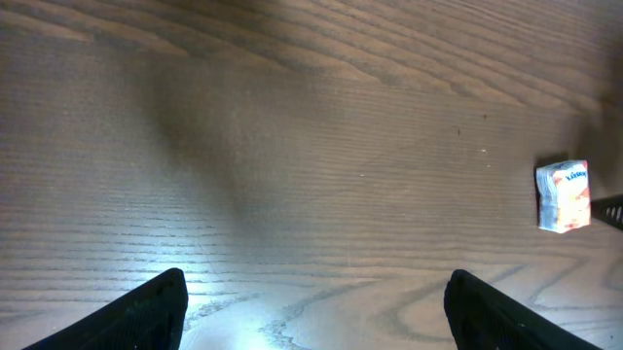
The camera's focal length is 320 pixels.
> Longest side of the packet located at column 561, row 176 — how long? Reply in plain English.
The true length of the packet located at column 561, row 176, not its pixel size, is 0.077 meters.
